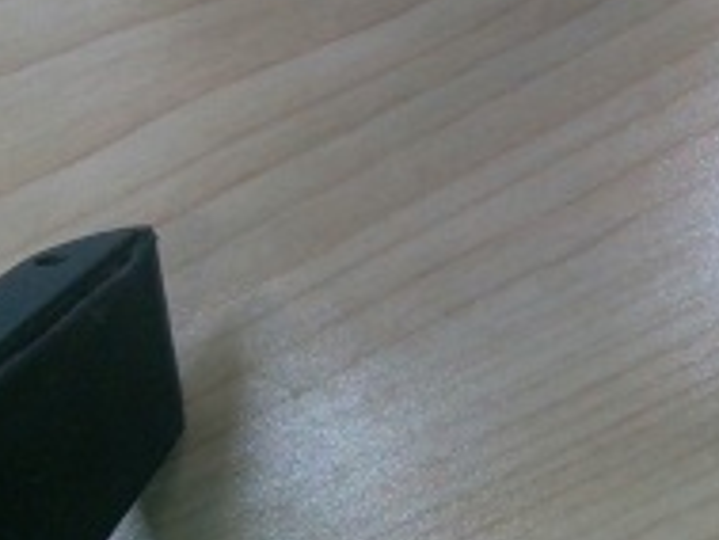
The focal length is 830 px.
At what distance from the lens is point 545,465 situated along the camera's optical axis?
9.0 centimetres

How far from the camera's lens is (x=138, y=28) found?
125mm

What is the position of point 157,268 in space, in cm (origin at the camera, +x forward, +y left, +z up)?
(8.6, 1.9, 0.0)

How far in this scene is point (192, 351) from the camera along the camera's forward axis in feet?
0.339

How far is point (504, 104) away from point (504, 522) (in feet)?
0.178

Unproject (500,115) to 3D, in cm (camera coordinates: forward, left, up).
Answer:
(10.9, -1.9, 2.1)

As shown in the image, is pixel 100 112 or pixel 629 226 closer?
pixel 629 226

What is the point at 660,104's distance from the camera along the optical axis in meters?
0.106

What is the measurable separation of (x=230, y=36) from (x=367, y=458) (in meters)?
0.063

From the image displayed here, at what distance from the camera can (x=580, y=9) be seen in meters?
0.114

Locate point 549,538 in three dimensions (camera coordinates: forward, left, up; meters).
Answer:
(0.087, -0.021, -0.029)

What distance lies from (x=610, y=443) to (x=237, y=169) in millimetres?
59

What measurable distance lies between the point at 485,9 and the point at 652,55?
25 millimetres

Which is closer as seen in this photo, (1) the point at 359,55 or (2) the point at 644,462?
(2) the point at 644,462

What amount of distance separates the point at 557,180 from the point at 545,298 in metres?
0.016

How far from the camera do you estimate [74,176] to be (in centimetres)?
11.6

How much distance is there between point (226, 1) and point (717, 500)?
0.094 meters

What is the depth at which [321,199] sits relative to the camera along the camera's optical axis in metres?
0.109

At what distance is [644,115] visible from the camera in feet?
0.346

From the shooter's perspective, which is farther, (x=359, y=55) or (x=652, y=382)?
(x=359, y=55)

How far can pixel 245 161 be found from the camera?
0.113 metres
